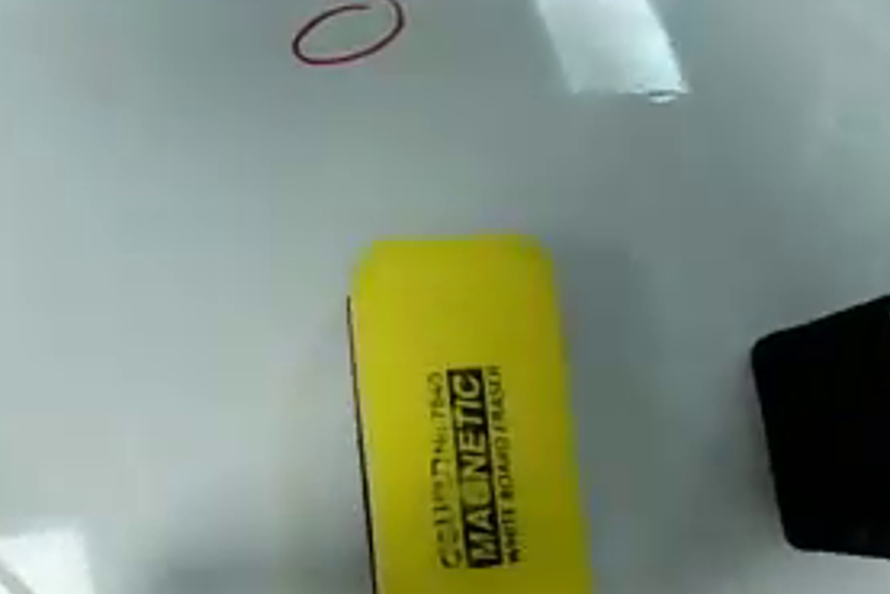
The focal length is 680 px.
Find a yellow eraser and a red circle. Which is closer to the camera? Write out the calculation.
Yellow eraser: pixel (483, 589), depth: about 14.8 cm
Red circle: pixel (396, 17), depth: about 19.9 cm
Comparison: 14.8 < 19.9
Answer: yellow eraser
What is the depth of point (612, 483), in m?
0.184
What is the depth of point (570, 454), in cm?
15.6
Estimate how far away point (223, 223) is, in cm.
18.1
